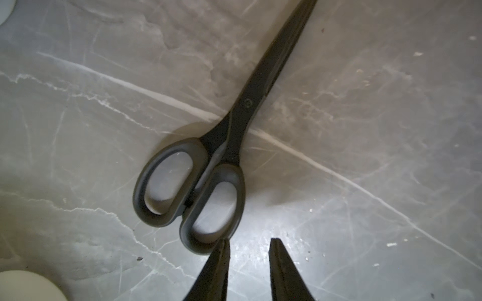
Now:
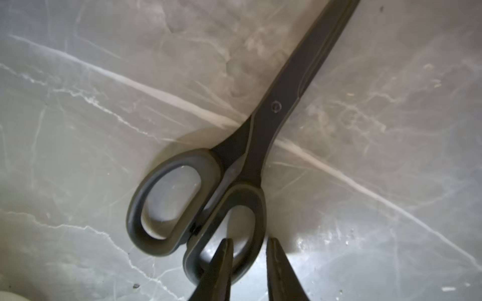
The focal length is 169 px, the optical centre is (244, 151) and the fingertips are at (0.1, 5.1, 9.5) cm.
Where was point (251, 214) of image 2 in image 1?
[233, 188]
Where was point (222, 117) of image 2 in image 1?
[208, 113]
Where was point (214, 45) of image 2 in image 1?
[201, 58]
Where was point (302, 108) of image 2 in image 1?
[269, 104]
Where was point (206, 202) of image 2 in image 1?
[197, 181]
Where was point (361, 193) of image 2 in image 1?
[318, 169]
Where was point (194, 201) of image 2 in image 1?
[187, 181]
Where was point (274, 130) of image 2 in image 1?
[247, 121]
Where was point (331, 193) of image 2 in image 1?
[296, 170]
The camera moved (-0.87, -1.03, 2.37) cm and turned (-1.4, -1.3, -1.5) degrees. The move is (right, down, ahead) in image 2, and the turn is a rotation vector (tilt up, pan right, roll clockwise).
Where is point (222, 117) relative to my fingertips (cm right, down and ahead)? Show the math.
Match in image 1: (208, 113)
Lens distortion: small
Corrected for the turn = (208, 113) rotated by (1.4, 1.3, 1.5) degrees = (213, 108)
Disparity in x = 213 - 222 = -9 px, too small to triangulate
Depth ~ 8.4 cm
Right of the camera = (x - centre x) * depth / focal length = (222 - 244) * 8.4 / 169 = -1.1 cm
Down from the camera = (y - centre y) * depth / focal length = (117 - 151) * 8.4 / 169 = -1.7 cm
Offset = (right, down, depth) - fingertips = (-1.1, -1.7, 8.4) - (0.1, 5.1, 9.5) = (-1.2, -6.8, -1.1) cm
Between the fingers? no
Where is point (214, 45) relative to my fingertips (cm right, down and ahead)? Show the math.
Match in image 1: (201, 58)
Lens distortion: small
Corrected for the turn = (201, 58) rotated by (1.4, 1.3, 1.5) degrees = (207, 52)
Disparity in x = 207 - 214 = -7 px, too small to triangulate
Depth ~ 7.9 cm
Right of the camera ~ -1.4 cm
Down from the camera ~ -4.6 cm
Offset = (right, down, depth) - fingertips = (-1.4, -4.6, 7.9) - (0.1, 5.1, 9.5) = (-1.5, -9.7, -1.6) cm
Between the fingers? no
